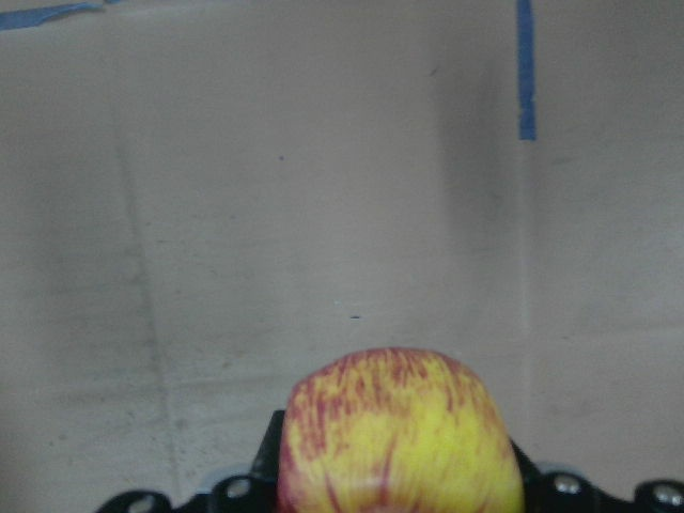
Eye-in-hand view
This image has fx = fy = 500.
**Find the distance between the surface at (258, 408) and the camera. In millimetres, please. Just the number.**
331

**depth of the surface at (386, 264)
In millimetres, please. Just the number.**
315

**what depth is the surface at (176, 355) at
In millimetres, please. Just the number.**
324

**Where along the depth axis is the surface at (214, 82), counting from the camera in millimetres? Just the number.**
296

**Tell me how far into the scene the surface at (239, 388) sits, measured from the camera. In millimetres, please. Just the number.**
328

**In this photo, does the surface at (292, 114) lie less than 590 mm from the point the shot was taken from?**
yes

